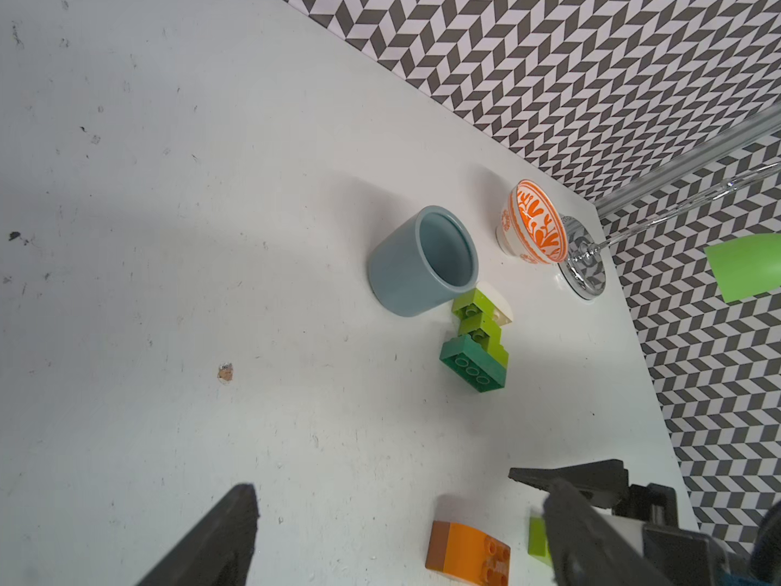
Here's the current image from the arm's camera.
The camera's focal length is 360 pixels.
[request] Need the vertical delta between the gripper's pointing axis and the orange brick in end-effector coordinates.
(A) up by 20.7 centimetres (B) down by 20.7 centimetres
[reply] B
